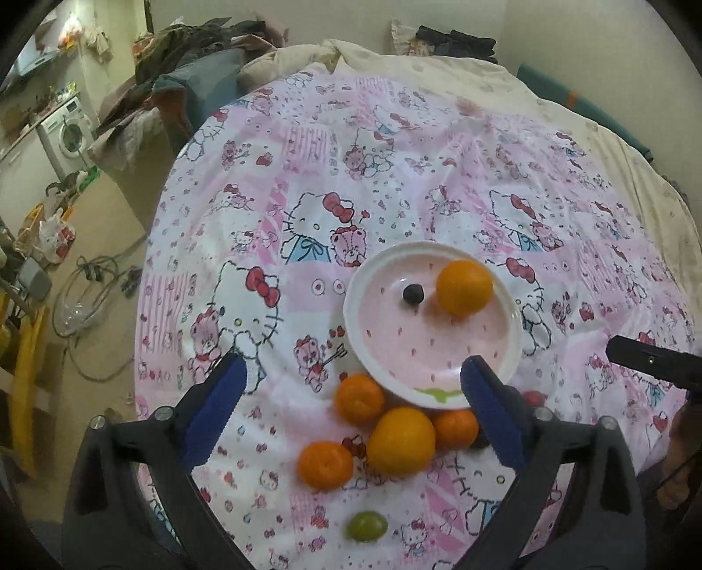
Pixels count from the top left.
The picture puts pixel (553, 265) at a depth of 12.7 inches.
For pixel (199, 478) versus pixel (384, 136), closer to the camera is pixel (199, 478).
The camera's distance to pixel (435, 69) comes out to 35.1 inches.
